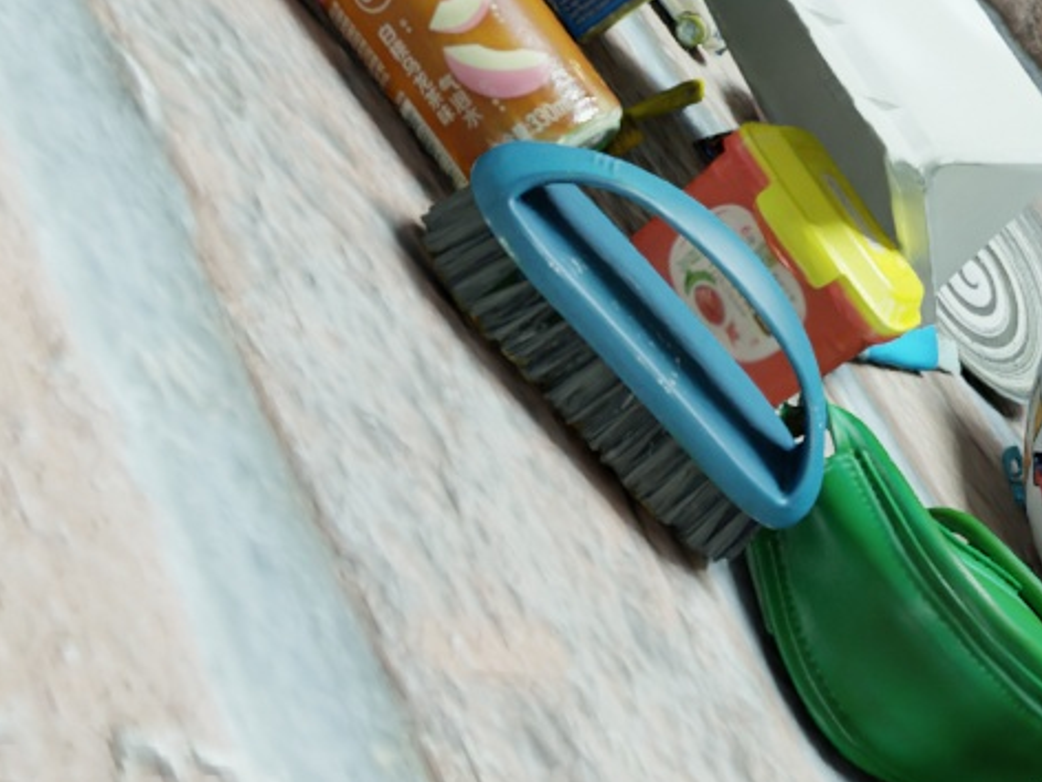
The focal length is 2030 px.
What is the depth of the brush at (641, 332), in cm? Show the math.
Opposite edges: (485, 152), (813, 504)
Real size across the line of sight ~ 14.0 cm
Size in pixels = sqrt((813 - 485)**2 + (504 - 152)**2) = 481 px
Depth = focal length * real size / size in pixels = 2030 * 14.0 / 481 = 59.1 cm
